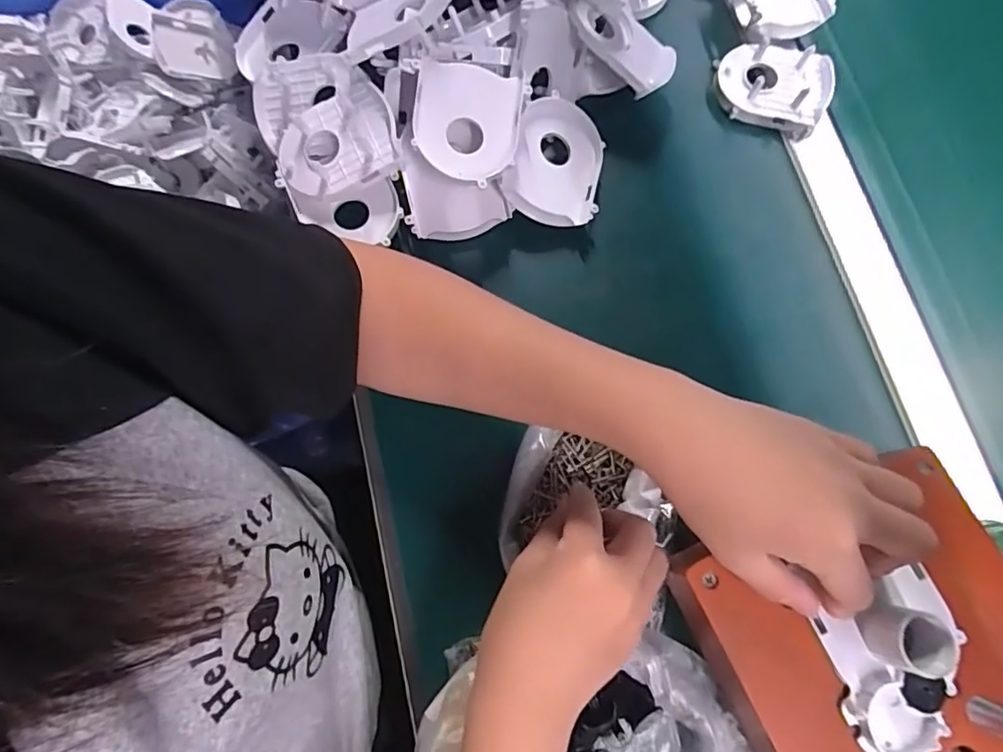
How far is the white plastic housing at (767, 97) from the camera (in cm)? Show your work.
Endpoints: (714, 85), (835, 85)
Real size ≈ 9.4 cm
Size in pixels = 835 − 714 = 121 px
Focal length ≈ 560 px
Depth = focal length × real size ÷ size in pixels = 560 × 9.4 ÷ 121 = 43.5 cm
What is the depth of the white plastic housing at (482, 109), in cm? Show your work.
Endpoints: (465, 62), (465, 181)
Real size ≈ 7.6 cm
Size in pixels = 181 − 62 = 119 px
Depth = focal length × real size ÷ size in pixels = 560 × 7.6 ÷ 119 = 35.8 cm
